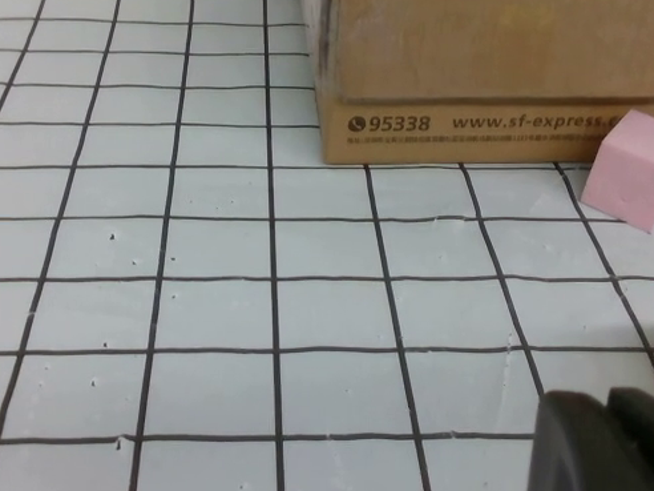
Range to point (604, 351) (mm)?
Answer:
From the lens, point (604, 351) is about 322 mm away.
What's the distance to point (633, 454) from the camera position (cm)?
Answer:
Along the camera's viewing axis, point (633, 454) is 9.3 cm out.
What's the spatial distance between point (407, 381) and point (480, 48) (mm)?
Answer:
distance from point (407, 381) to point (480, 48) is roughly 155 mm
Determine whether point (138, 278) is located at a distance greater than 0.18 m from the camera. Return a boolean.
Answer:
true
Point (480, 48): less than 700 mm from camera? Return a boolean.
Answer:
true
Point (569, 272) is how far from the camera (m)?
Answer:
Seen from the camera, point (569, 272) lies at a depth of 0.356 m.
